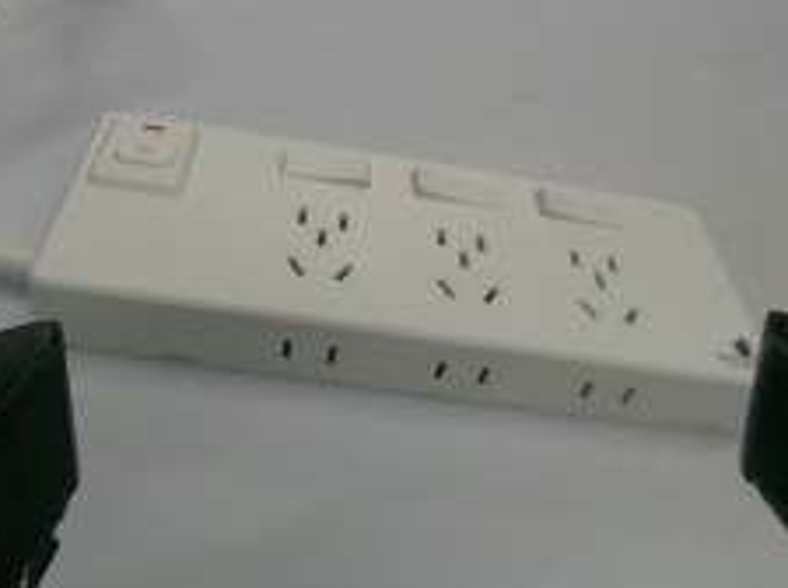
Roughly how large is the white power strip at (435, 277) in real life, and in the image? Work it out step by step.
Actual size ≈ 20.9 cm
Opposite edges: (56, 224), (746, 322)
Size in pixels = √((746 - 56)² + (322 - 224)²) = 697 px
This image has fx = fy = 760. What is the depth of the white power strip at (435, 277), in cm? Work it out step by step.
Depth = focal length · actual size / size in pixels = 760 · 20.9 / 697 = 22.8 cm
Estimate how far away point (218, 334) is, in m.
0.209
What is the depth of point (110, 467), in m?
0.190
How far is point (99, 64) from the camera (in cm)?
32.5
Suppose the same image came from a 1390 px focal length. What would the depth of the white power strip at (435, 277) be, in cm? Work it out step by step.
Depth = focal length · actual size / size in pixels = 1390 · 20.9 / 697 = 41.7 cm
